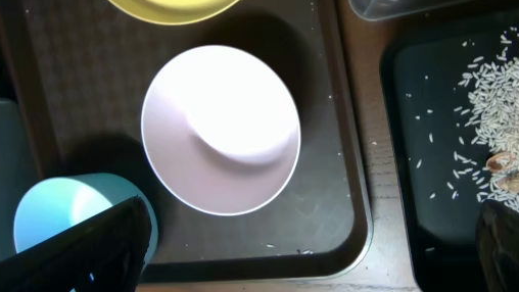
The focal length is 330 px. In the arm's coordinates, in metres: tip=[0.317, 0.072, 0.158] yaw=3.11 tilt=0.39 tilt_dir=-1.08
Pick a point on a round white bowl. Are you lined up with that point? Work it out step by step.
Round white bowl: at (220, 112)
Going straight down, the gripper lands at: (351, 133)
Error right in the picture: about -0.108 m
Error up in the picture: about 0.013 m
Picture right, in the arm's axes = (cos(yaw), sin(yaw)) = (cos(3.11), sin(3.11)) = (-1.000, 0.032)
Picture up, in the arm's axes = (-sin(yaw), cos(yaw)) = (-0.032, -1.000)
Move = error right * picture right + error up * picture up = -0.108 * (-1.000, 0.032) + 0.013 * (-0.032, -1.000) = (0.108, -0.016) m
Goal = tip + move = (0.317, 0.072) + (0.108, -0.016) = (0.425, 0.056) m
Length of the move = sqrt(0.108^2 + (-0.016)^2) = 0.109 m
Lined up (within 0.02 m)? 0.109 >= 0.02, so no
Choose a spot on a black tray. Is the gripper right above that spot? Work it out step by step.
Black tray: at (85, 55)
Going straight down, the gripper lands at: (351, 133)
Error right in the picture: about -0.241 m
Error up in the picture: about 0.060 m
Picture right, in the arm's axes = (cos(yaw), sin(yaw)) = (cos(3.11), sin(3.11)) = (-1.000, 0.032)
Picture up, in the arm's axes = (-sin(yaw), cos(yaw)) = (-0.032, -1.000)
Move = error right * picture right + error up * picture up = -0.241 * (-1.000, 0.032) + 0.060 * (-0.032, -1.000) = (0.239, -0.068) m
Goal = tip + move = (0.317, 0.072) + (0.239, -0.068) = (0.556, 0.004) m
Length of the move = sqrt(0.239^2 + (-0.068)^2) = 0.248 m
Lined up (within 0.02 m)? 0.248 >= 0.02, so no
